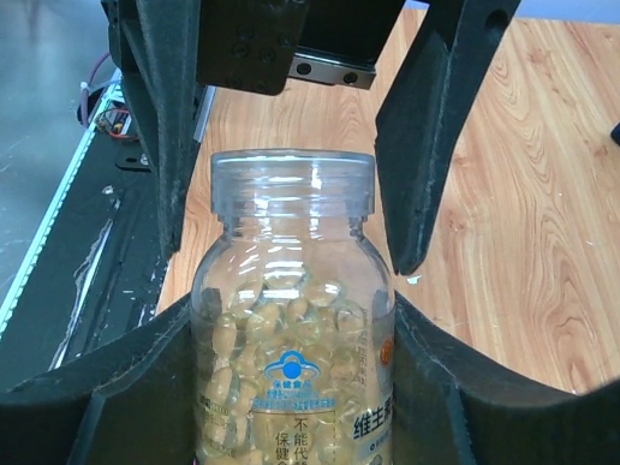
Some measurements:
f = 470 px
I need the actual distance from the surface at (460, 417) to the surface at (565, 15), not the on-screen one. approx. 852 millimetres
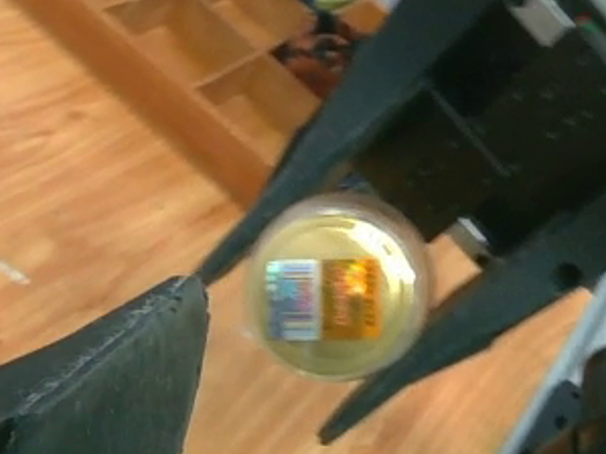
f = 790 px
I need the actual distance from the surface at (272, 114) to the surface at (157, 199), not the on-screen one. approx. 125 millimetres
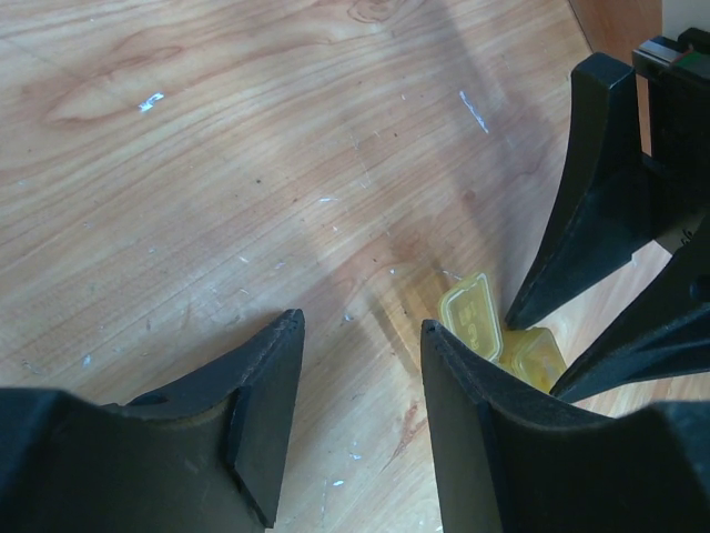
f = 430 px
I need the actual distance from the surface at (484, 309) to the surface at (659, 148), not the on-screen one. approx. 85 millimetres
